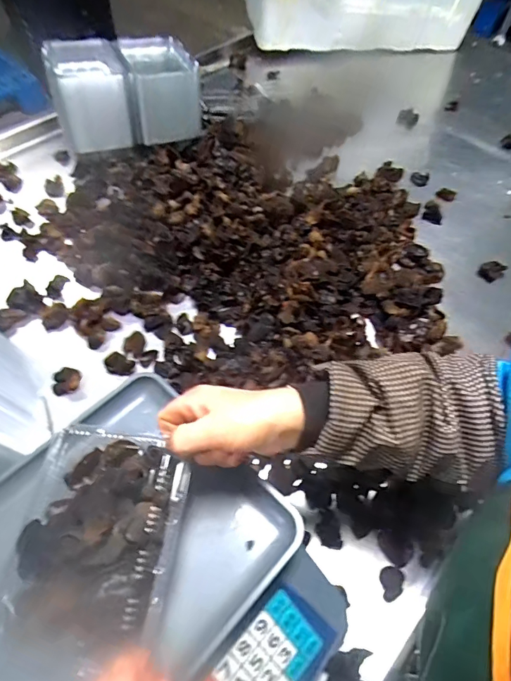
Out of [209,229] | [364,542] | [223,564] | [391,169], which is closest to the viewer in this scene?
[223,564]

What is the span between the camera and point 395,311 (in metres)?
0.649

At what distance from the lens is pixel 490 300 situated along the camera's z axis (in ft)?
2.311

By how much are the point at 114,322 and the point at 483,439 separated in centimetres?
52.0

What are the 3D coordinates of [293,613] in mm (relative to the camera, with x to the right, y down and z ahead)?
(36, 256, 398)

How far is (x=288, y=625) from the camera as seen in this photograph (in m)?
0.396

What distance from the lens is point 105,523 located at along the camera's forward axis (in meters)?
0.338

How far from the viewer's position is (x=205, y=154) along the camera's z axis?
2.597 ft

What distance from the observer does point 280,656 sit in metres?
0.391

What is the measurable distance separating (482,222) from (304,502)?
626 millimetres

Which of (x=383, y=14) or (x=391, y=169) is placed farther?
(x=391, y=169)

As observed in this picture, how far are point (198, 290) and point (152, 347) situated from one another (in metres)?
0.113

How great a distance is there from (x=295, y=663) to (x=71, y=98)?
83.4cm

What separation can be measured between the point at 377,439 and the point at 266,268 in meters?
0.388

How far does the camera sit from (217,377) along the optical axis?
0.580 m

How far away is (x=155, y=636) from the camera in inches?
12.87

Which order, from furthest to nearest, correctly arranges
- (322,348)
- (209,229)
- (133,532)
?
1. (209,229)
2. (322,348)
3. (133,532)

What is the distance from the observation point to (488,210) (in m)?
0.807

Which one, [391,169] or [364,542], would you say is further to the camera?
[391,169]

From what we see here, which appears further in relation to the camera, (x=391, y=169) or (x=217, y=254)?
(x=391, y=169)

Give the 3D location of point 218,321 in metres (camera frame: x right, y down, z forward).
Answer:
(-0.057, -0.029, 0.653)

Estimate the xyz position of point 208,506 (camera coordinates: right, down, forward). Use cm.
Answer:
(-4.5, 15.8, 40.3)

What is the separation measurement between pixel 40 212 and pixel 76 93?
20.4 cm
